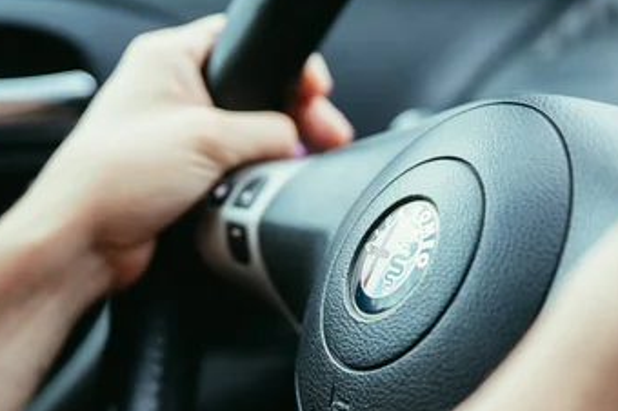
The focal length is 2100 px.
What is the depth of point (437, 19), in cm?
108.1
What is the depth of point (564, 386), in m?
0.491
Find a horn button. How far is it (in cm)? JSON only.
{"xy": [431, 279], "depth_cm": 62.2}
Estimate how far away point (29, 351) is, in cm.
73.7
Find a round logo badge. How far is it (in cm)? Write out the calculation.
Location: (395, 257)
Opposite edges: (362, 311), (428, 200)
Size in the image = sqrt((428 - 362)**2 + (311 - 200)**2) = 129 px
Physical size ~ 3.9 cm
Depth = focal length * physical size / size in the image = 2100 * 3.9 / 129 = 63.5 cm
